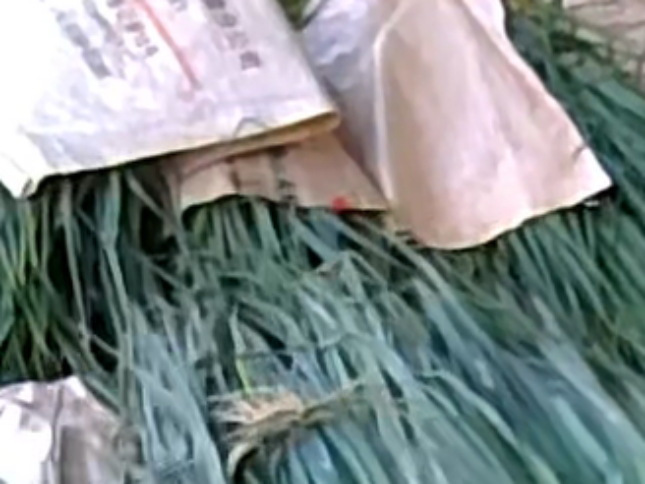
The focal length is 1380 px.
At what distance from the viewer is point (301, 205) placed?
1.253 meters

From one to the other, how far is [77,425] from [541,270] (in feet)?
1.798

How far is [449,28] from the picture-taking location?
4.990 ft

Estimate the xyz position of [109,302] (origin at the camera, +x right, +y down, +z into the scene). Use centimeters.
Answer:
(-18.2, 5.1, 116.8)

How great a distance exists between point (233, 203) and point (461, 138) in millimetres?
279

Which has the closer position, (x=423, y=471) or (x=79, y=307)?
(x=423, y=471)

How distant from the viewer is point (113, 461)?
0.868 m

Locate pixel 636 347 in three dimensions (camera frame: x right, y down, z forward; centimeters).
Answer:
(27.9, 9.4, 123.9)

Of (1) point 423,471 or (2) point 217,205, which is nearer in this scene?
(1) point 423,471

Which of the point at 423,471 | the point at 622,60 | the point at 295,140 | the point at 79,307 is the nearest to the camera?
the point at 423,471

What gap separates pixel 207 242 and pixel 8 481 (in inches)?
16.56

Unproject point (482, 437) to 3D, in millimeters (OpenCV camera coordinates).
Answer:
(90, 110, 778)

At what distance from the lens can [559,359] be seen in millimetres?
966

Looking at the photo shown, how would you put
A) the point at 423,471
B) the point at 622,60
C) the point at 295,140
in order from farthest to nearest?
the point at 622,60
the point at 295,140
the point at 423,471

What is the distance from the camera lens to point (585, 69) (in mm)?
1476

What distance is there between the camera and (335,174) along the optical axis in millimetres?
1303

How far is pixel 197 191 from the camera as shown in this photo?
1244 mm

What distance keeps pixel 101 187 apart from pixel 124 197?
22 mm

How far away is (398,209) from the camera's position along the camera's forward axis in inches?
52.93

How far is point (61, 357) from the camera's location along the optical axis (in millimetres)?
1122

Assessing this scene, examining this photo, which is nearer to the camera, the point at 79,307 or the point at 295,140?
the point at 79,307

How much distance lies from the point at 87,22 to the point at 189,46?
0.116m

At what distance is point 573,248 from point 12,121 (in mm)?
528
